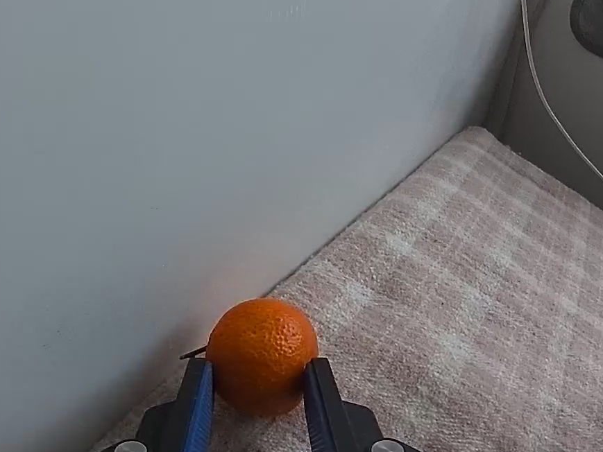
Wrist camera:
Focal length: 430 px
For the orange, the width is 2.9cm.
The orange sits 11.5cm from the camera.
